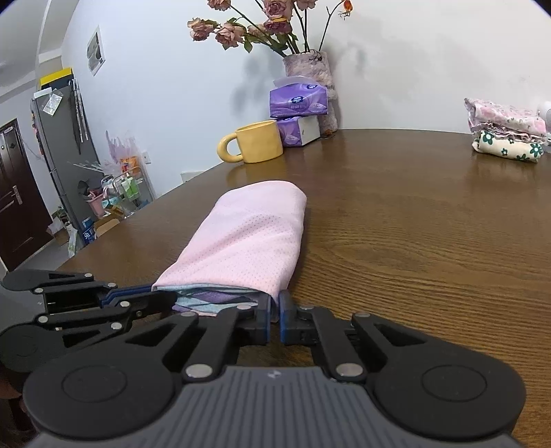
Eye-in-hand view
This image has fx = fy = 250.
Along the viewing direction, how far away is the spot at pixel 354,121 (mm)? Use a full sentence.
The spot at pixel 354,121 lies at roughly 705 millimeters from the camera.

In terms of depth, which comes first from the camera: the spot at pixel 161,231 or the spot at pixel 222,262? Use a full sentence.
Between the spot at pixel 161,231 and the spot at pixel 222,262, the one that comes first in depth is the spot at pixel 222,262.

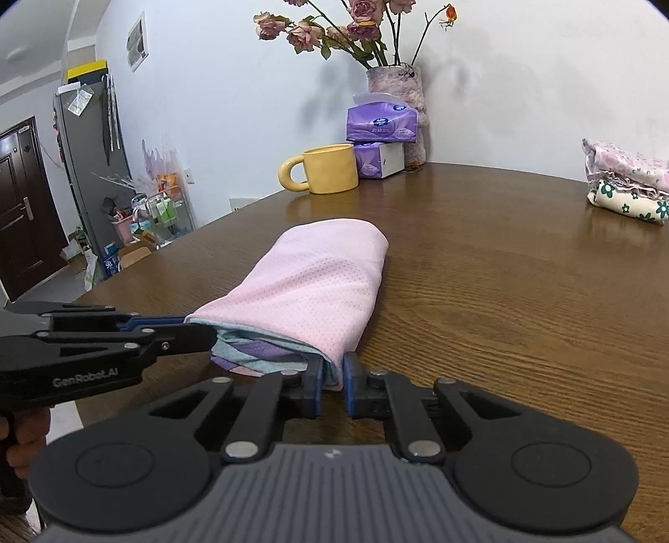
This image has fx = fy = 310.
Along the viewing direction, how far away is the spot at pixel 350,48 (mm)? Use a full sentence.
The spot at pixel 350,48 lies at roughly 572 millimeters from the camera.

In terms of depth, which comes first from the camera: the spot at pixel 261,139 or the spot at pixel 369,474? Use a full sentence.
Between the spot at pixel 261,139 and the spot at pixel 369,474, the one that comes first in depth is the spot at pixel 369,474.

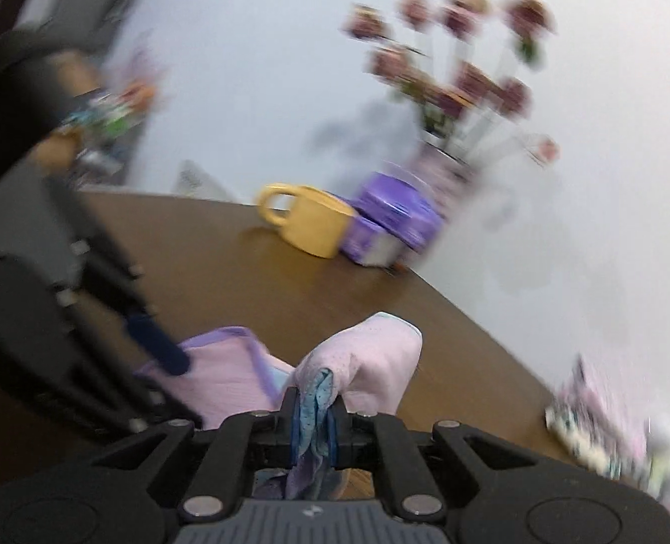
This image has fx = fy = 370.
Along the viewing direction, how far away is the spot at pixel 490,478 (mm)? Use a full sentence.
The spot at pixel 490,478 lies at roughly 60 millimeters from the camera.

In terms of depth, which comes first from the camera: the spot at pixel 110,65 or the spot at pixel 462,240? Use a full sentence.
Between the spot at pixel 110,65 and the spot at pixel 462,240, the one that comes first in depth is the spot at pixel 462,240.

